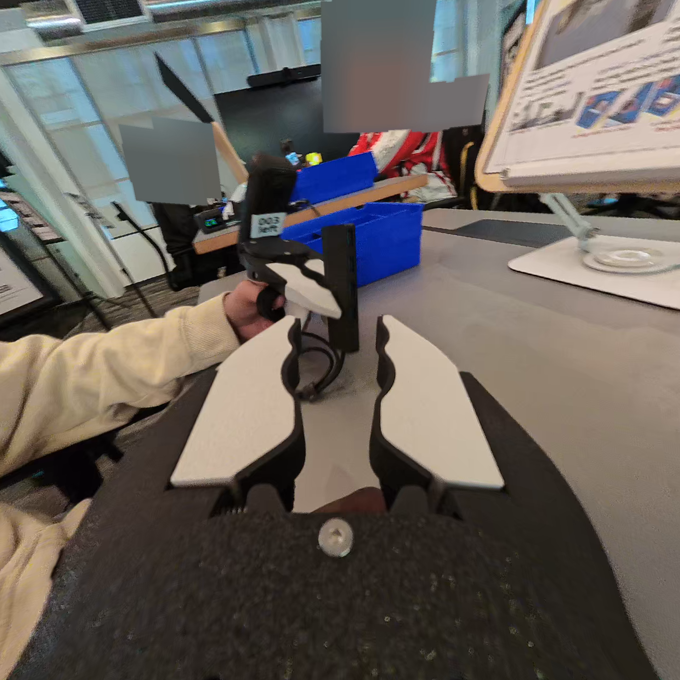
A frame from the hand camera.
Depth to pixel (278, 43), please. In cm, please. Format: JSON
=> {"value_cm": 385.5}
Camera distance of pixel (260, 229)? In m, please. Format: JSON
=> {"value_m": 0.315}
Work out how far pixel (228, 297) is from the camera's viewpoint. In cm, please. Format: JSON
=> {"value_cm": 34.4}
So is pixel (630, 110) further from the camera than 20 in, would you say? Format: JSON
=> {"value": false}
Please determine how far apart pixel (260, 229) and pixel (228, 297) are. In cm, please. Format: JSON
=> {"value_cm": 8.9}
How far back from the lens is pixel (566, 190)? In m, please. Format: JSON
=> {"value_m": 0.309}
